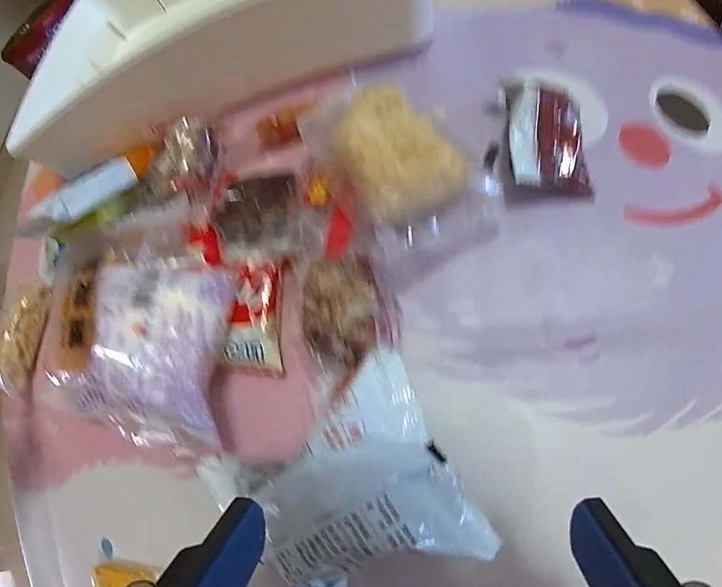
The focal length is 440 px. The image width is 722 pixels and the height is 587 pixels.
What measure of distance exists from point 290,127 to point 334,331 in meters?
0.139

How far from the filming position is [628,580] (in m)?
0.058

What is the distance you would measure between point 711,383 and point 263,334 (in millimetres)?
226

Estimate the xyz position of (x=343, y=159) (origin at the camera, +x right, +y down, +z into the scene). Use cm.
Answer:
(-0.9, -6.4, 20.0)

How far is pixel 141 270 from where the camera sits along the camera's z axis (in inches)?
7.54

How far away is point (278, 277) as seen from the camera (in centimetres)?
21.7

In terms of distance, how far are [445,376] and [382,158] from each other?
0.341 feet

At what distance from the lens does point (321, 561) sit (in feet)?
0.410

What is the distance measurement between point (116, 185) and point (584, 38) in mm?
319

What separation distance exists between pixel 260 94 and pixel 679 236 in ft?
0.886

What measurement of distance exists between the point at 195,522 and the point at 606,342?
235mm

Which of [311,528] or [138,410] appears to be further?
[138,410]

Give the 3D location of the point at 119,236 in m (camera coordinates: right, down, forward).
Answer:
(-0.141, -0.039, 0.226)

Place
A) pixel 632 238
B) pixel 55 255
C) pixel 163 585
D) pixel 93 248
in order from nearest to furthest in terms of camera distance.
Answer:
pixel 163 585 → pixel 632 238 → pixel 93 248 → pixel 55 255

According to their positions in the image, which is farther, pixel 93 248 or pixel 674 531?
pixel 93 248

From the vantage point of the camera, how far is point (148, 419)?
0.168m

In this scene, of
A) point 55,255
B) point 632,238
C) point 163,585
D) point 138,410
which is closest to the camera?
point 163,585

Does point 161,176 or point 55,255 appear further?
point 55,255

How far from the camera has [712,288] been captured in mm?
173

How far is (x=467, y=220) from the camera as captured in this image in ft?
0.703

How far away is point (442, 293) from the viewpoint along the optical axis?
206 millimetres

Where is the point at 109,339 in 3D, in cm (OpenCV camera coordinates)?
(-11.1, 1.4, 16.8)

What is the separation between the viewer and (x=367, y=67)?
0.264 m
